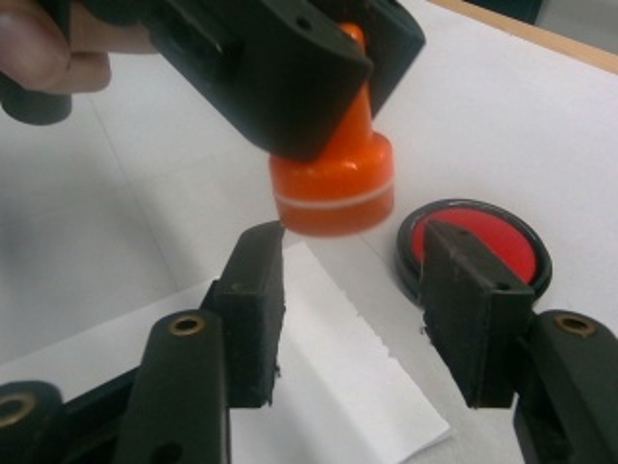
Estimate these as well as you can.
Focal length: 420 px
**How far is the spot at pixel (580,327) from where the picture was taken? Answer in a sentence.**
From the lens, the spot at pixel (580,327) is about 2.6 inches away.

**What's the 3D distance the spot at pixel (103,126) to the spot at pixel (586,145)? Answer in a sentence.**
The distance of the spot at pixel (103,126) from the spot at pixel (586,145) is about 12.8 inches.

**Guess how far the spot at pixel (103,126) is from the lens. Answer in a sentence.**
The range from the camera to the spot at pixel (103,126) is 11.5 inches.

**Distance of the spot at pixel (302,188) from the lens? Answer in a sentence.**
By my estimate, the spot at pixel (302,188) is 3.2 inches from the camera.

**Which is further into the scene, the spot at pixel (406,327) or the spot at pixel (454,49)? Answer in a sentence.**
In terms of distance to the camera, between the spot at pixel (406,327) and the spot at pixel (454,49) the larger belongs to the spot at pixel (454,49).

